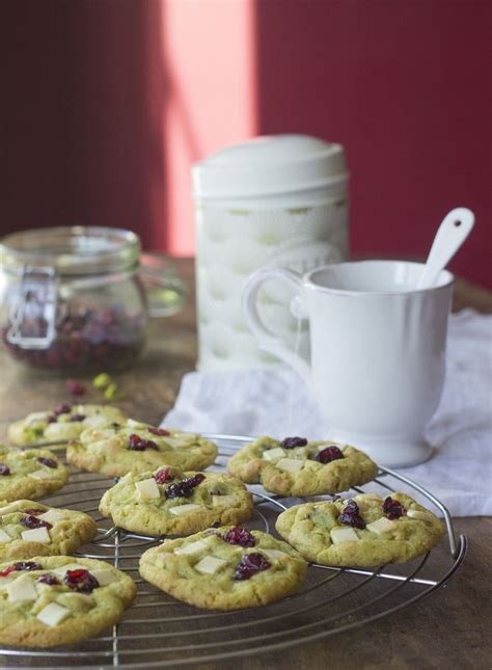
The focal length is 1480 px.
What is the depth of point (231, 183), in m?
0.983
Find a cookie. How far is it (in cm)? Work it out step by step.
Location: (360, 531)
Opposite edges: (277, 529), (443, 529)
Size in the image = 443 - 277 = 166 px
Actual size ≈ 8.0 cm
Distance from the camera = focal length × actual size / size in the image = 1480 × 8.0 / 166 = 71.3 cm
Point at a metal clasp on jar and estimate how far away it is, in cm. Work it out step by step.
Location: (34, 309)
Opposite edges: (27, 348), (42, 267)
Size in the image = √((42 - 27)² + (348 - 267)²) = 82 px
Actual size ≈ 5.6 cm
Distance from the camera = focal length × actual size / size in the image = 1480 × 5.6 / 82 = 101.1 cm
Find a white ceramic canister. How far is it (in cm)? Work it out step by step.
Location: (263, 235)
Opposite edges: (219, 368), (298, 135)
Size in the image = √((298 - 219)² + (368 - 135)²) = 246 px
Actual size ≈ 16.5 cm
Distance from the camera = focal length × actual size / size in the image = 1480 × 16.5 / 246 = 99.3 cm
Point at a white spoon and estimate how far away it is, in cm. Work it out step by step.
Location: (446, 243)
Opposite edges: (420, 288), (466, 209)
Size in the image = √((466 - 420)² + (288 - 209)²) = 91 px
Actual size ≈ 5.2 cm
Distance from the camera = focal length × actual size / size in the image = 1480 × 5.2 / 91 = 84.6 cm
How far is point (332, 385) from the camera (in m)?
0.842
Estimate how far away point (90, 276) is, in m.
1.020
